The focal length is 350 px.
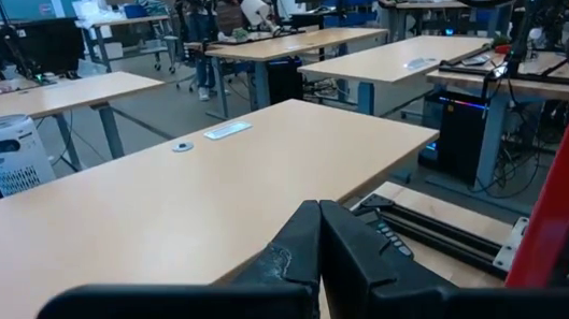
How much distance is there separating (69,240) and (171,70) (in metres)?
5.061

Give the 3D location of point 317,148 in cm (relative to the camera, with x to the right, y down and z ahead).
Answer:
(11.5, -3.7, 120.2)

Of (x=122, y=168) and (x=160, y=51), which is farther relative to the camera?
(x=160, y=51)

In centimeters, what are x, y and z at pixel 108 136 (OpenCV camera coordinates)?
(-117.1, -15.0, 232.2)

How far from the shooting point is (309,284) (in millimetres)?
59

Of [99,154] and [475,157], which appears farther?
[99,154]

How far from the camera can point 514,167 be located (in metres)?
2.348

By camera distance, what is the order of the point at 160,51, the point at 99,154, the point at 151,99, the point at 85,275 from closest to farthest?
1. the point at 85,275
2. the point at 99,154
3. the point at 151,99
4. the point at 160,51

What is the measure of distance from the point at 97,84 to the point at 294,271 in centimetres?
280.1

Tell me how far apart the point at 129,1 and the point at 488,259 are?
647.5 cm

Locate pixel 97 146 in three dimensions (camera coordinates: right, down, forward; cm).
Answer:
(-167.5, -11.6, 313.0)

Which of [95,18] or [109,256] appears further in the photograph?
[95,18]

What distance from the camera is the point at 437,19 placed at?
15.097 ft

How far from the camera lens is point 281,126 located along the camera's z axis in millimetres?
1432

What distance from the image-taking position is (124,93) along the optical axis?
85.78 inches

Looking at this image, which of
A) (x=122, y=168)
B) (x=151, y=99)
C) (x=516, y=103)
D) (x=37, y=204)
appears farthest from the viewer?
(x=151, y=99)

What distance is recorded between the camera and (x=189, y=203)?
36.38 inches

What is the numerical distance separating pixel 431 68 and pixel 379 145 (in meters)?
1.280

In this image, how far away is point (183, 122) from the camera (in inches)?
149.32

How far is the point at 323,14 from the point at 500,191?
10.160 ft

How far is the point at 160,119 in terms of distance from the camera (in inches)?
155.99

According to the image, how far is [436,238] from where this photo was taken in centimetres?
73.1

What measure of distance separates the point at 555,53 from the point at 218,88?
280.9cm
